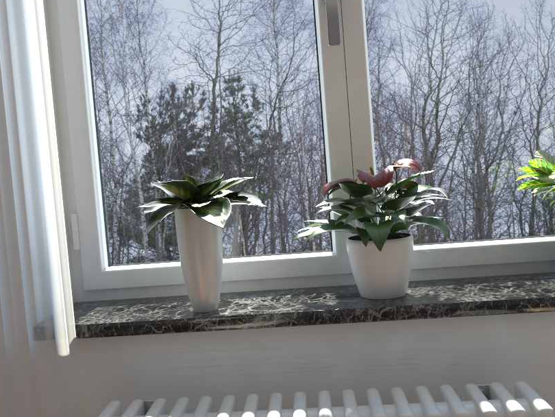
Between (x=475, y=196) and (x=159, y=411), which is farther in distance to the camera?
(x=475, y=196)

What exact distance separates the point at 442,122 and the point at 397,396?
0.71m

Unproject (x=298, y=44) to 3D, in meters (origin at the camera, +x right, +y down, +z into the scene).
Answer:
(0.05, -0.42, 1.56)

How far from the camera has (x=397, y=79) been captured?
155 cm

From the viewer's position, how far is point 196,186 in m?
1.33

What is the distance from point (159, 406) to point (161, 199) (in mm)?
432

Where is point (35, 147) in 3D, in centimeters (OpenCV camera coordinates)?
(-52, -13, 129)

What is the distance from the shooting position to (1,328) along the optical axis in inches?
51.9

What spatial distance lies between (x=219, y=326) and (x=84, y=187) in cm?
55

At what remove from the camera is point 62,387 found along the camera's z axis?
130 cm

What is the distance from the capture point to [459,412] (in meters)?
1.12

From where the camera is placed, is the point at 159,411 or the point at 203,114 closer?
the point at 159,411

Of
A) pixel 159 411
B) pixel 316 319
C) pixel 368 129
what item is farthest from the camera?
pixel 368 129

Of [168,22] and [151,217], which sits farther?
[168,22]

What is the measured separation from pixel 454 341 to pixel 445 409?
0.64 feet

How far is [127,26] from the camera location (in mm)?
1574

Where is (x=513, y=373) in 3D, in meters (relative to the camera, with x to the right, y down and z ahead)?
(0.51, 0.35, 1.33)

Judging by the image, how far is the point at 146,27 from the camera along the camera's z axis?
157 centimetres

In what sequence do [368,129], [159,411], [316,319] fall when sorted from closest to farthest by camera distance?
[159,411]
[316,319]
[368,129]

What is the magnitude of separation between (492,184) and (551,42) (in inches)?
14.9

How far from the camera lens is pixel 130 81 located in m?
1.58

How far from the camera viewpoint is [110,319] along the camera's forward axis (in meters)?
1.36

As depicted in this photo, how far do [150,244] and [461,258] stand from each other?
2.63ft
